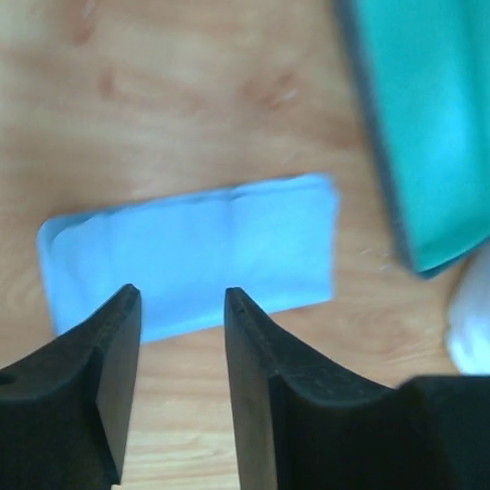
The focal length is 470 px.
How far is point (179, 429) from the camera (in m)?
0.25
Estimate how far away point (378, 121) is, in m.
0.21
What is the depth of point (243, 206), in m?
0.22
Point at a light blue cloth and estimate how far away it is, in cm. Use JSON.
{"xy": [195, 244], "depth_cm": 21.4}
